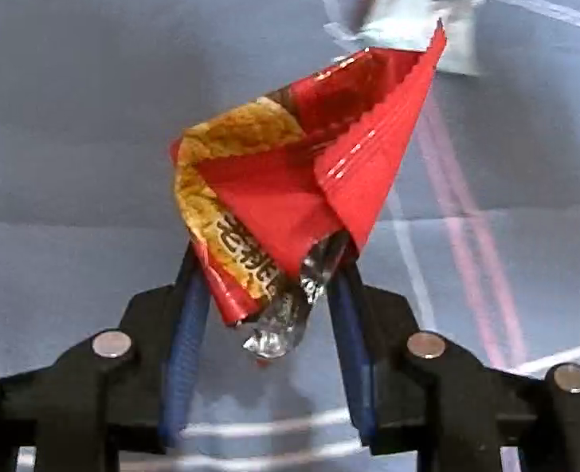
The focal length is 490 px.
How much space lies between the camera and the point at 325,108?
94 millimetres

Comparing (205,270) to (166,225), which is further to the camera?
(166,225)

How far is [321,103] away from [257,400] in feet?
0.399

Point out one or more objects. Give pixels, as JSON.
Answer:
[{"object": "red snack wrapper", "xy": [311, 169]}, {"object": "clear plastic wrapper", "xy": [416, 13]}]

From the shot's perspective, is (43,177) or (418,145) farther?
(418,145)

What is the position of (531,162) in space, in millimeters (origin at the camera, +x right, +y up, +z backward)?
(151, 39, -277)

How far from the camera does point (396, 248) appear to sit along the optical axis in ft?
0.729

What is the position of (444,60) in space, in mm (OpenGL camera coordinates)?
(100, 107, -284)

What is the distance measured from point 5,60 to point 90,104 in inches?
2.14

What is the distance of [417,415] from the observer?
0.229 ft

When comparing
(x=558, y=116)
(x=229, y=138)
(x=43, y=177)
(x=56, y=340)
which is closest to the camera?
(x=229, y=138)

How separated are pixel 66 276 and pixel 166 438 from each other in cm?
12.3

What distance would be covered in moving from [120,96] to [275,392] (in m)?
0.149

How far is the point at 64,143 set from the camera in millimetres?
195

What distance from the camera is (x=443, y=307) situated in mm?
215

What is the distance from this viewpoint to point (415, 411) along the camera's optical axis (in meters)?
0.071

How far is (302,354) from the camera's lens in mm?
188

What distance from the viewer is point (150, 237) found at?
0.625ft
